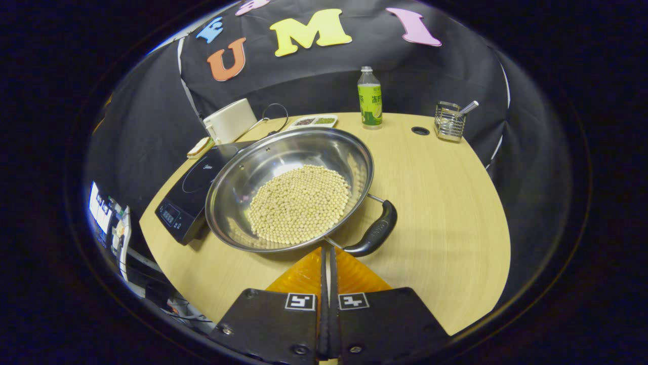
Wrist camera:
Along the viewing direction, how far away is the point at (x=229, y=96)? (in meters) From the lens, the point at (x=229, y=96) is about 0.65m away.
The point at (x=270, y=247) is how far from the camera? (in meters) The depth of the point at (x=270, y=247) is 0.19m.
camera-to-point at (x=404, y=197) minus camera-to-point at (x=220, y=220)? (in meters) The depth of the point at (x=404, y=197) exceeds that of the point at (x=220, y=220) by 0.04m.
